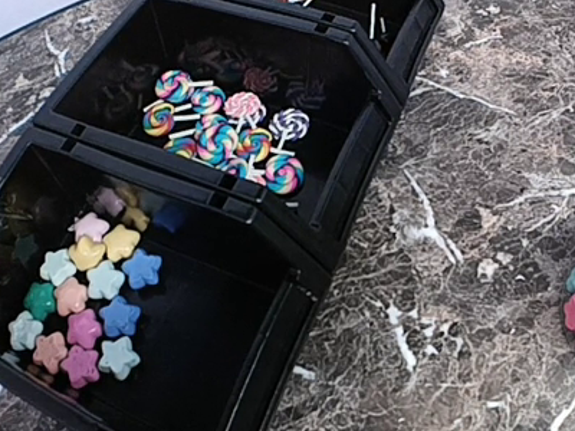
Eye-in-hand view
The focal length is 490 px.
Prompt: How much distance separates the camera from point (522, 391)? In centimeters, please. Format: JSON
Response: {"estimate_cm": 24.8}

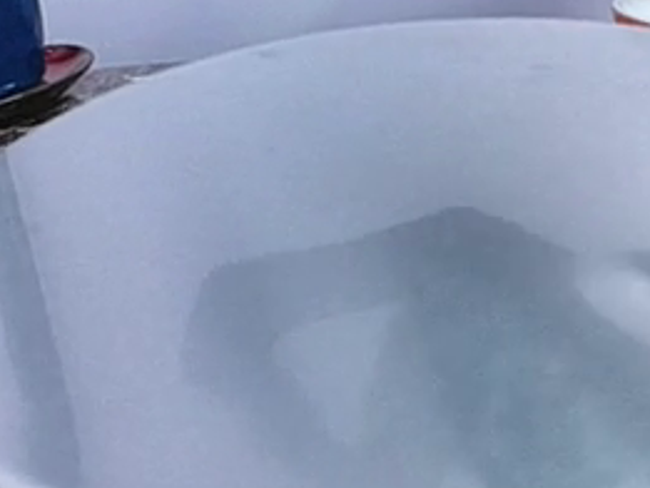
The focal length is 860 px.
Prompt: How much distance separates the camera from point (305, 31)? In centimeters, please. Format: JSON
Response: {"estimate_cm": 59.2}

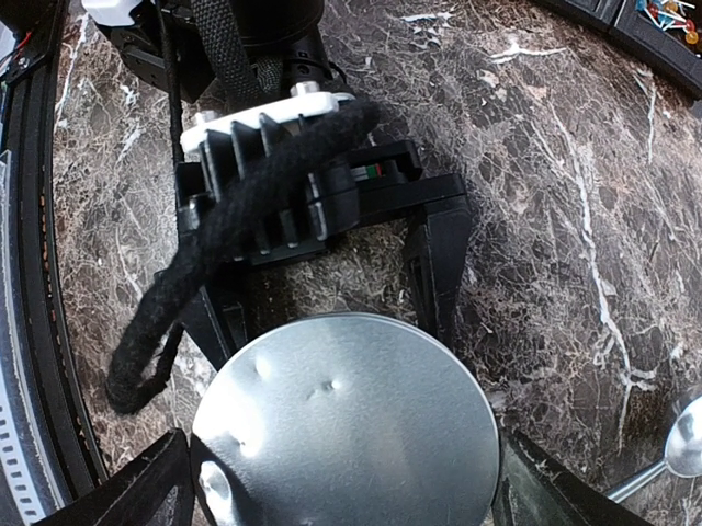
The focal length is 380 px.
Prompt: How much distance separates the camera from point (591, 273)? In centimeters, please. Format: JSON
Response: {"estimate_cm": 18.9}

